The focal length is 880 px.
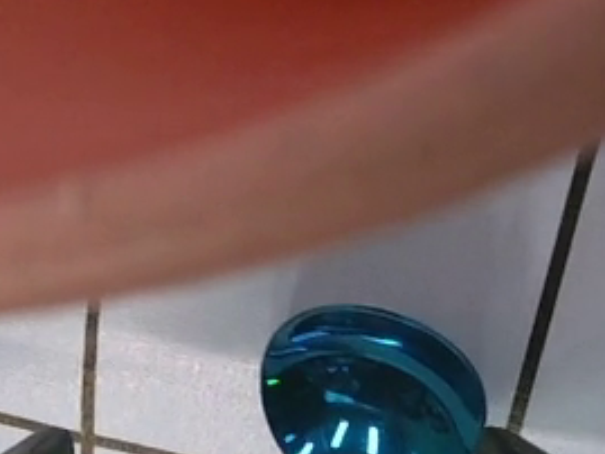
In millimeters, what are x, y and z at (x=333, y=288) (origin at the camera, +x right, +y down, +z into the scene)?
(6, 11, 158)

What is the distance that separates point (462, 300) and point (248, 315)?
0.04 meters

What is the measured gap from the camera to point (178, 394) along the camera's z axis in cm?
17.1

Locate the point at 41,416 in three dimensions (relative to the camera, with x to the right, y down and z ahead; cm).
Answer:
(-5.5, 4.0, 18.0)

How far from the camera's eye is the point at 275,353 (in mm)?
149

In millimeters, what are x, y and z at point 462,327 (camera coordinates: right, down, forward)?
(28, 18, 154)

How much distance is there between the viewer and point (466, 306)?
0.15m

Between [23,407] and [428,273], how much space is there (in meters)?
0.09

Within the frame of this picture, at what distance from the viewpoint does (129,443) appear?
177mm

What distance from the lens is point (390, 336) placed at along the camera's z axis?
0.15m

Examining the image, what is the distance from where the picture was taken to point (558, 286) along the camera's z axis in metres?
0.15

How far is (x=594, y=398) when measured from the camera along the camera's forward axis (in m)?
0.15

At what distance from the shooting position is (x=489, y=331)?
0.503 feet

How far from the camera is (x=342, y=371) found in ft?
0.47
